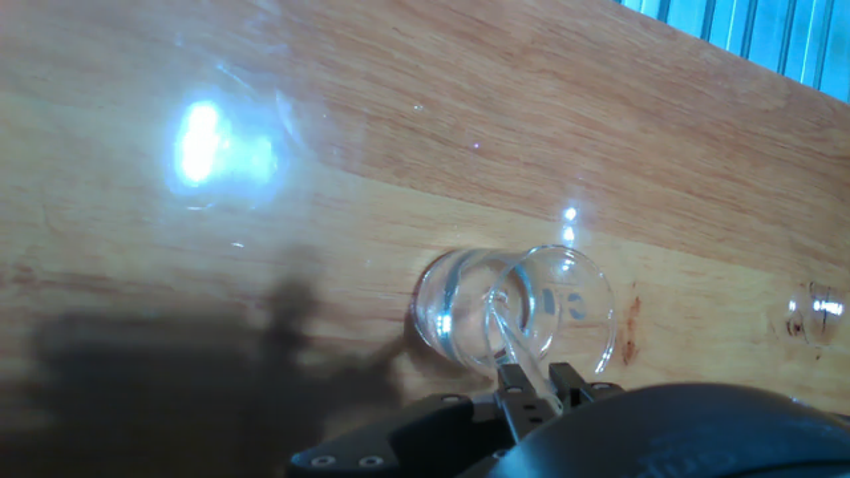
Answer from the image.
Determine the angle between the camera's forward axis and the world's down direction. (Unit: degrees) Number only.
23
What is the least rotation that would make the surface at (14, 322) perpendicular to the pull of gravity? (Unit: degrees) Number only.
0
